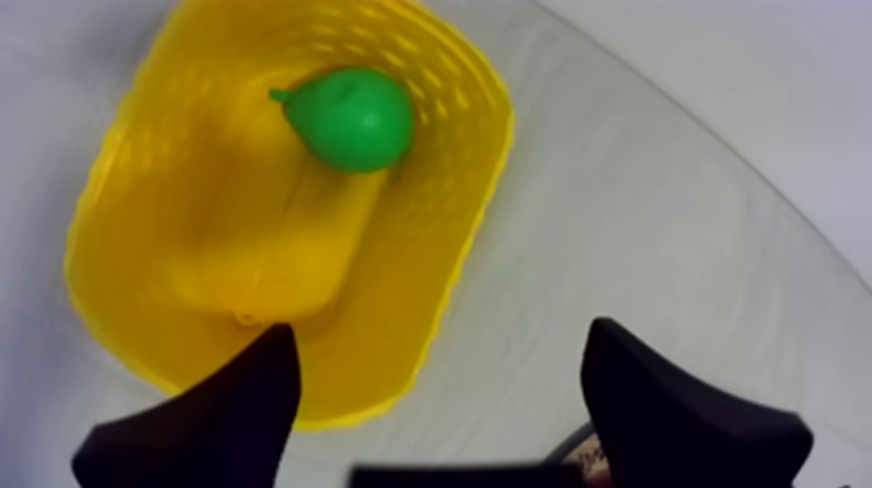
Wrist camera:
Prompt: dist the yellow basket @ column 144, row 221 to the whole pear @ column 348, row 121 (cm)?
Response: 13.0 cm

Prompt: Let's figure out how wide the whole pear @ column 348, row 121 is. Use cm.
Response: 6.7 cm

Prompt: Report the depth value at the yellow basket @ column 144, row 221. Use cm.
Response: 25.0 cm

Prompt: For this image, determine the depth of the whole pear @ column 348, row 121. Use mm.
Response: 267 mm

